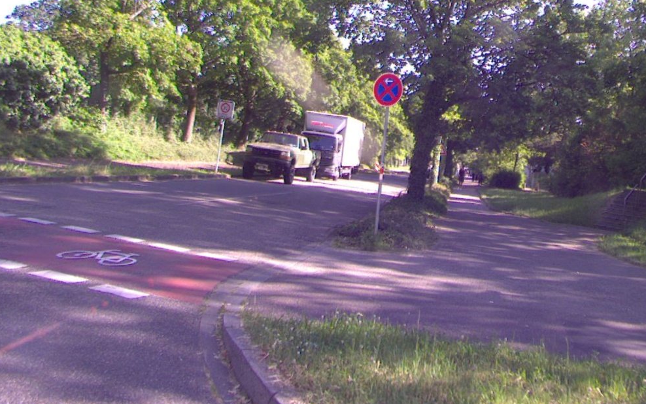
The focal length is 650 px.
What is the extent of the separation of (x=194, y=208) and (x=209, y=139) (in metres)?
25.4

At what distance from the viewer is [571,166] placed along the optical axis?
32.4m

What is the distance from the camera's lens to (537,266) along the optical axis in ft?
36.5

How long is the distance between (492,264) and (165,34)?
19702 millimetres

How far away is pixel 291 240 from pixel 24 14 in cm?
4689

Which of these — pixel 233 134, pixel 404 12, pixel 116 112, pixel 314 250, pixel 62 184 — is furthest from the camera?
pixel 233 134

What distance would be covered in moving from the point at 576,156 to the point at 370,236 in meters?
24.5

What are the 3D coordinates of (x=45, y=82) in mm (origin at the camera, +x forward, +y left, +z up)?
(23082, 8985, 3861)

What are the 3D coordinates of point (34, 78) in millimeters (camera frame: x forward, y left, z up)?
(22855, 9220, 3946)

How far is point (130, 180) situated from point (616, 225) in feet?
51.8

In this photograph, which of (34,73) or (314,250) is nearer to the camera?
(314,250)

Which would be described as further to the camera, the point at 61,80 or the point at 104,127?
the point at 104,127

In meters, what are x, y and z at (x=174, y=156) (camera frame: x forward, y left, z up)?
(31.16, 6.60, 2.07)

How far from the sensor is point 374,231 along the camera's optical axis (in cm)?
1140

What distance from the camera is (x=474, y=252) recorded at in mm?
12111

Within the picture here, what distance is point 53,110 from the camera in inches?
951

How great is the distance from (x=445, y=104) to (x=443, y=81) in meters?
2.18

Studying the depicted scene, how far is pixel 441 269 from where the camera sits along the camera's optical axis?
9892 mm

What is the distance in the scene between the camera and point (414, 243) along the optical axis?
11745 millimetres

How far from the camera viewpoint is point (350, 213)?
731 inches

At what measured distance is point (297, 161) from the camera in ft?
92.8

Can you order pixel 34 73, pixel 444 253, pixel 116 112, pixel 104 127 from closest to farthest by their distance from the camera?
pixel 444 253 → pixel 34 73 → pixel 104 127 → pixel 116 112

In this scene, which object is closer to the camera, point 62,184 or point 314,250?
point 314,250
